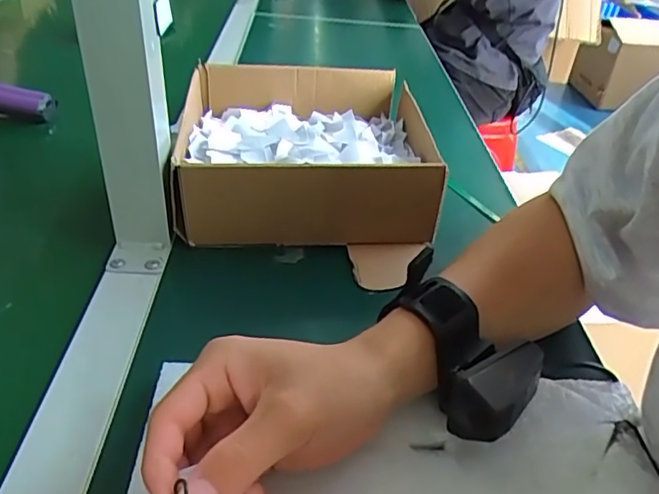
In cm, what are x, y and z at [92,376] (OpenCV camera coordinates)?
(-13.8, 7.6, 33.0)

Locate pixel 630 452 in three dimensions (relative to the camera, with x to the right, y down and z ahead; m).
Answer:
(0.163, 0.112, 0.307)

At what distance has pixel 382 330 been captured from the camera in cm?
29.3

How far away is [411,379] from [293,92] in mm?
402

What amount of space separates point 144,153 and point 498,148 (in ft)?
4.180

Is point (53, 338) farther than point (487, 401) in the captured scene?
Yes

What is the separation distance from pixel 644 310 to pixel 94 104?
1.235 ft

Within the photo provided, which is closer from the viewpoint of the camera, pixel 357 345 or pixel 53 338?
pixel 357 345

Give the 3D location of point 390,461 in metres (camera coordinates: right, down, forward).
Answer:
(0.031, 0.109, 0.289)

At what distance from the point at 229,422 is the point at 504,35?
51.79 inches

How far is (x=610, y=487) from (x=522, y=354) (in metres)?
0.077

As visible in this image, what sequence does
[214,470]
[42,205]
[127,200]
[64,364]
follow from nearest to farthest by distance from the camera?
1. [214,470]
2. [64,364]
3. [127,200]
4. [42,205]

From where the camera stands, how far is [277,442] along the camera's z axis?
9.05 inches

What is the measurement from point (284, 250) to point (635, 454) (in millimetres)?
263

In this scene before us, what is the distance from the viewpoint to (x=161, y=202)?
1.351 ft

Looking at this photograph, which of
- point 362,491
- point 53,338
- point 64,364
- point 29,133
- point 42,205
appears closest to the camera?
point 362,491

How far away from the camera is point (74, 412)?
308 millimetres

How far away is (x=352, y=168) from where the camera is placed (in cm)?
40.0

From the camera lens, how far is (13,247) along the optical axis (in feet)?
2.319

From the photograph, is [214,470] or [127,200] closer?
[214,470]

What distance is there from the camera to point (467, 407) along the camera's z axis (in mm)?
278

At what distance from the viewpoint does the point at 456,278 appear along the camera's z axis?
0.346m

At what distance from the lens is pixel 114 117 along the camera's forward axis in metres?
0.373
